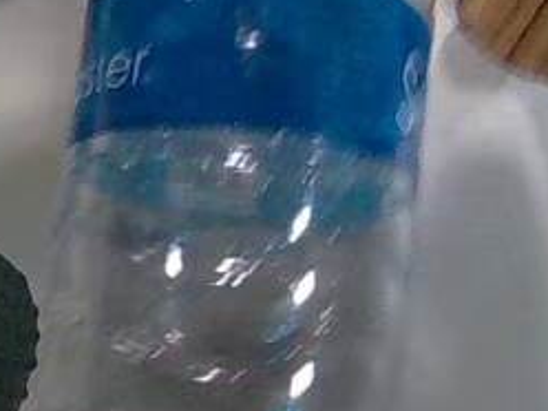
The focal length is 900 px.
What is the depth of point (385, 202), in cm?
12.6
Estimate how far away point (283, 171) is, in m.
0.117
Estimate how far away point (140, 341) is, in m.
0.123
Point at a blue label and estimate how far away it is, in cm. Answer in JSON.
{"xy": [297, 43], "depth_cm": 11.8}
